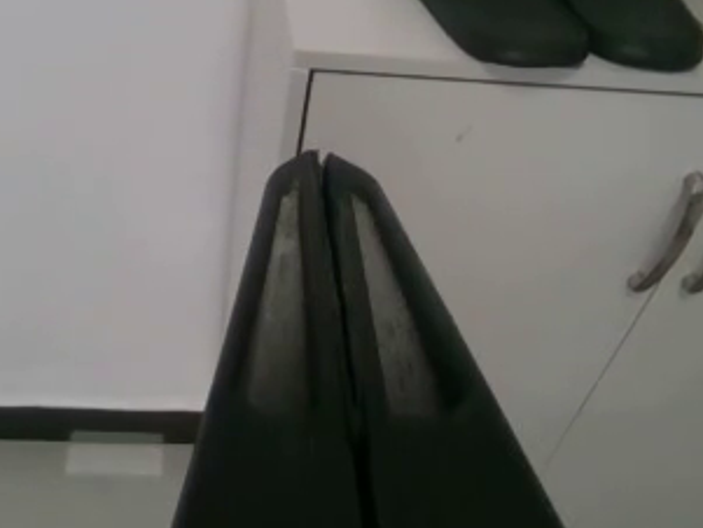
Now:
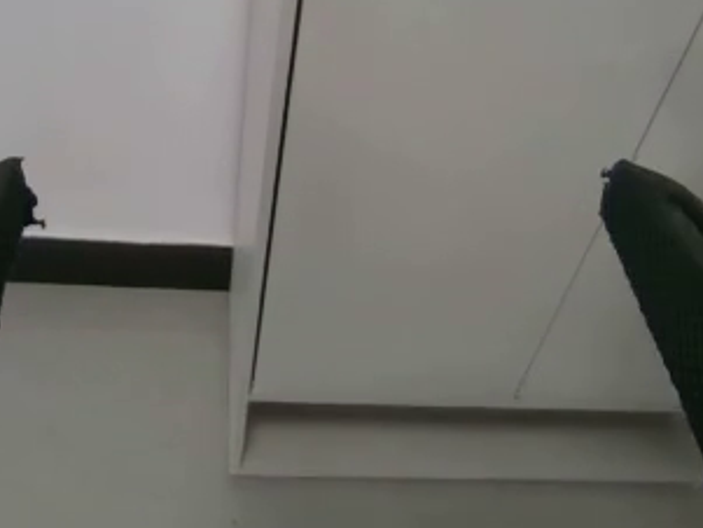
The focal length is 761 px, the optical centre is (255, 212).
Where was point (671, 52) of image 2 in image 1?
[581, 385]
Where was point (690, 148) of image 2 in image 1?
[602, 438]
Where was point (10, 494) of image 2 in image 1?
out of view
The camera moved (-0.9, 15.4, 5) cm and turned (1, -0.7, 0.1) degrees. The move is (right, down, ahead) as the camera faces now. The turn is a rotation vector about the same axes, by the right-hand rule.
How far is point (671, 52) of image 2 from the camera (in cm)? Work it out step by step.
In image 1: (581, 385)
Lens distortion: small
Corrected for the turn = (581, 385) rotated by (-1, 0.7, -0.1) degrees = (594, 399)
Shift in y = 399 - 52 = 347 px
Pixels from centre = 399 - 212 = 187 px
Depth = (focal length * move down - pixels from centre * move ahead) / shift = (761 * 15.4 - 187 * 5) / 347 = (11719.4 - 935) / 347 = 10784.4 / 347 = 31.1 cm
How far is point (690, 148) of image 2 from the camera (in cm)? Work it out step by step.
In image 1: (602, 438)
Lens distortion: small
Corrected for the turn = (602, 438) rotated by (-1, 0.7, -0.1) degrees = (616, 453)
Shift in y = 453 - 148 = 305 px
Pixels from centre = 453 - 212 = 241 px
Depth = (focal length * move down - pixels from centre * move ahead) / shift = (761 * 15.4 - 241 * 5) / 305 = (11719.4 - 1205) / 305 = 10514.4 / 305 = 34.5 cm
